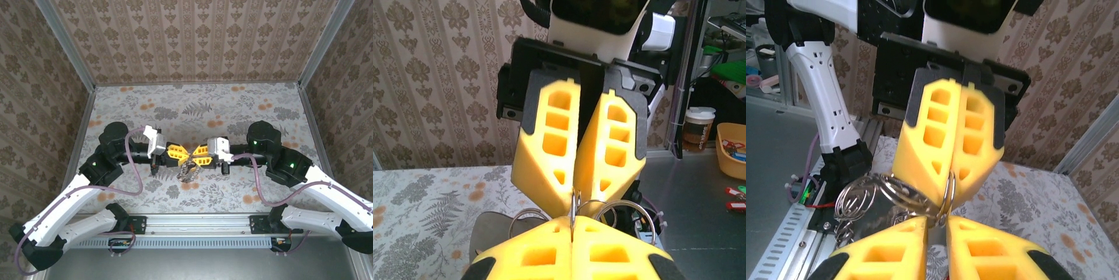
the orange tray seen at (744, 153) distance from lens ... 76 cm
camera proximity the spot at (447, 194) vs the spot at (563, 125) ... the spot at (563, 125)
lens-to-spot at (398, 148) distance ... 83 cm
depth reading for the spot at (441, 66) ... 69 cm
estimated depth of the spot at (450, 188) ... 70 cm
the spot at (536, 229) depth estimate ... 8 cm
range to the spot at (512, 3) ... 61 cm
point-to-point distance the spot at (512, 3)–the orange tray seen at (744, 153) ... 82 cm
